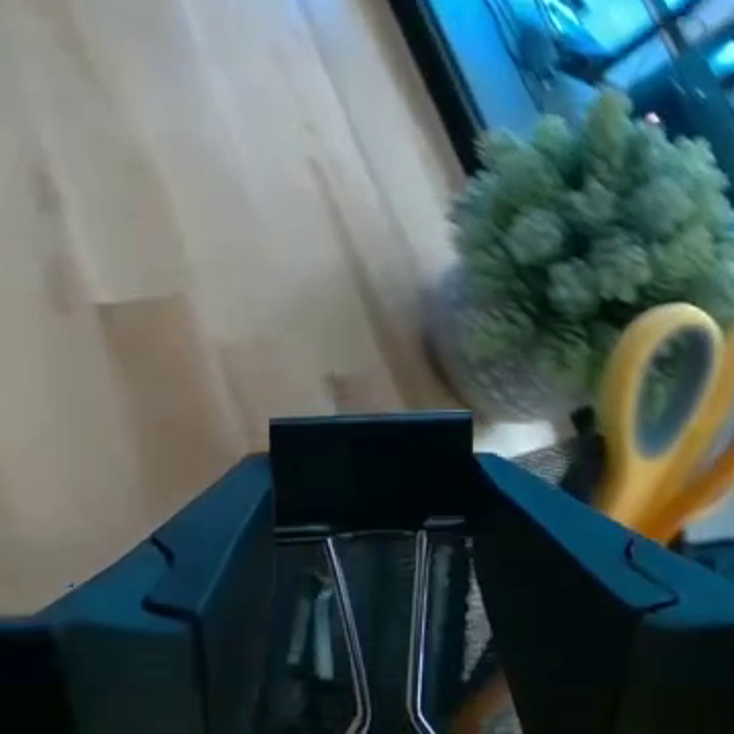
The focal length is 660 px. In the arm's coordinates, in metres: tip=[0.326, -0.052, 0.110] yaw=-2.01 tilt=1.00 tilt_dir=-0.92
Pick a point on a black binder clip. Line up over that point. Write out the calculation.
Black binder clip: pixel (372, 474)
Where the gripper would land: (378, 479)
Error right in the image ≈ -0.007 m
Error up in the image ≈ -0.002 m
Image right, in the arm's axes = (cos(yaw), sin(yaw)) = (cos(-2.01), sin(-2.01)) = (-0.425, -0.905)
Image up, in the arm's axes = (-sin(yaw), cos(yaw)) = (0.905, -0.425)
Move = error right × image right + error up × image up = -0.007 × (-0.425, -0.905) + (-0.002) × (0.905, -0.425) = (0.001, 0.007) m
Goal = tip + move = (0.326, -0.052) + (0.001, 0.007) = (0.327, -0.045) m
Length of the move = √(0.001² + 0.007²) = 0.007 m
Lined up to begin with (within 0.02 m)? 0.007 < 0.02, so yes
